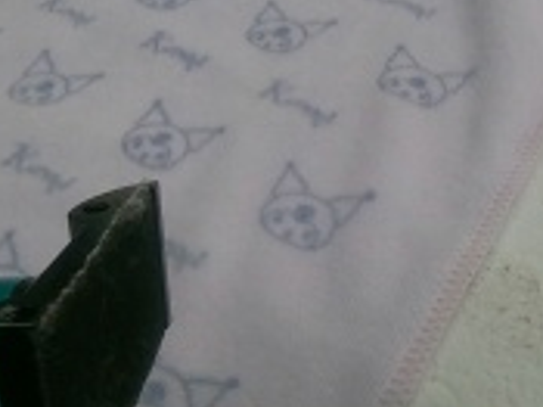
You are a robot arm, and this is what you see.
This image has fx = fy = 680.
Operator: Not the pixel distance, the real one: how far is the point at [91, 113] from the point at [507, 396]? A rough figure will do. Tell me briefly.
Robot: Somewhere around 6 inches.
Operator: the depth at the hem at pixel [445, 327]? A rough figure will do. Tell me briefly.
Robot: About 6 inches.
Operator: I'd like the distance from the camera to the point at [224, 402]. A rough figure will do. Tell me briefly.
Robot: Roughly 6 inches.
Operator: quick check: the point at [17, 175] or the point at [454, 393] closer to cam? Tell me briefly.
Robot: That's the point at [454, 393].
